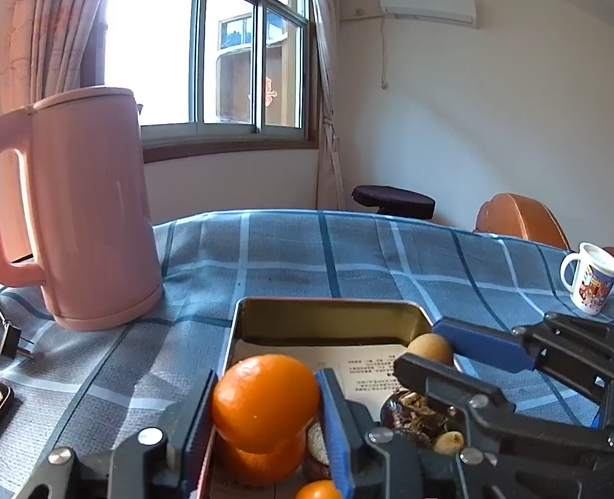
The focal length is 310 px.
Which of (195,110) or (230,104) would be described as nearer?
(195,110)

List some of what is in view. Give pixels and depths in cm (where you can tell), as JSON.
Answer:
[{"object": "counter", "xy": [376, 261], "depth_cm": 38.4}, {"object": "pink kettle", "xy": [82, 205], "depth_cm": 21.7}, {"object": "printed mug", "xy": [591, 276]}, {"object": "metal tray", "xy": [328, 309], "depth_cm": 24.3}]

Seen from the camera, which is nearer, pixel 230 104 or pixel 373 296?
pixel 373 296

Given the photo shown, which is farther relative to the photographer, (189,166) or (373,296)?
(189,166)

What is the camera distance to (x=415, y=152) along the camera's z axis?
233.8 cm

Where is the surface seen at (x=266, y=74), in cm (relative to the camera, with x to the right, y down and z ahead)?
(-21.1, -110.1, 169.7)

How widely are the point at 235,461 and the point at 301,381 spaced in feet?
0.200

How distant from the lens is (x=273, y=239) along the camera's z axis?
15.18 inches

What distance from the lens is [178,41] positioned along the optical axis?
110.5 cm

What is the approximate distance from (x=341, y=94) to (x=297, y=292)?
2520 mm

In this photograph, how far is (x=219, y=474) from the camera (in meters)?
0.123

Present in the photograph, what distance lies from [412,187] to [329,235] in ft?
7.407

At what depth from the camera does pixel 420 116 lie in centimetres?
222.4

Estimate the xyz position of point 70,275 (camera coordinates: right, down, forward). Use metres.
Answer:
(-0.214, 0.016, 0.221)

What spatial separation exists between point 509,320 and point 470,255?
12.6 centimetres

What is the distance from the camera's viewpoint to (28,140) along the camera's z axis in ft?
0.559

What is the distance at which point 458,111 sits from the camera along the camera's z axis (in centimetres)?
207.8

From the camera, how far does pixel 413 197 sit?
209.9 cm
